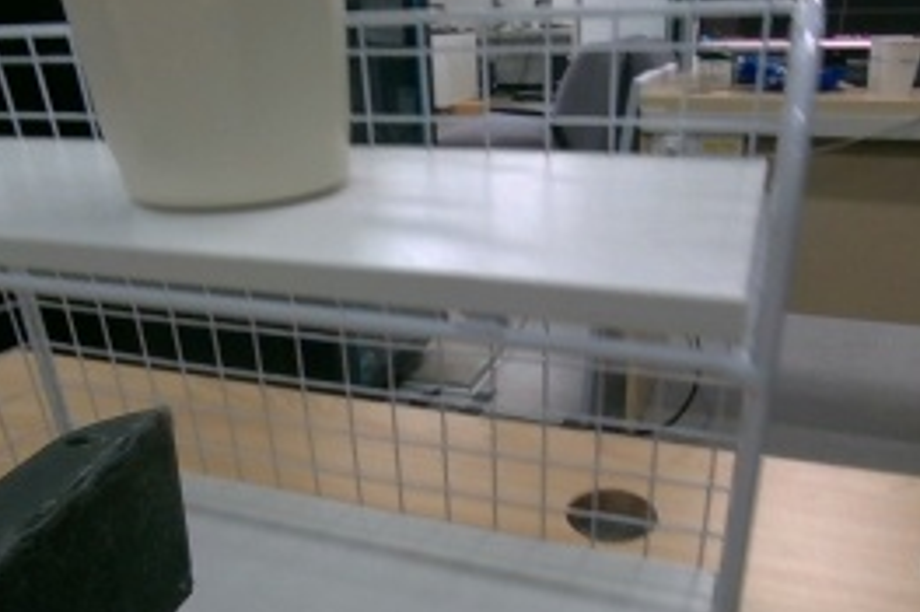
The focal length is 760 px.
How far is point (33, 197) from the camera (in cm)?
24.8
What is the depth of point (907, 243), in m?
1.416
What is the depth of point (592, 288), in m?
0.154
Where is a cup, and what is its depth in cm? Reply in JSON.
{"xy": [208, 43], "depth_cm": 19.4}
